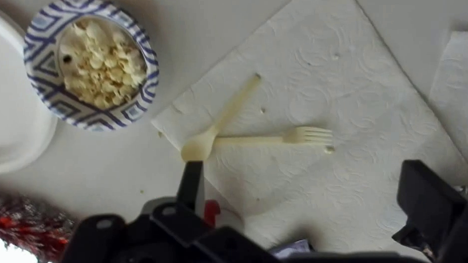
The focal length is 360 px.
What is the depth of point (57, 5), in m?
0.387
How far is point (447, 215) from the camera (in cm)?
12.5
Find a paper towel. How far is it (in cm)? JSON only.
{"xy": [305, 193], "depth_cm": 50.1}
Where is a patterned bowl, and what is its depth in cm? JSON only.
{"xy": [75, 7], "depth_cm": 38.7}
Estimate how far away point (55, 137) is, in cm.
48.3
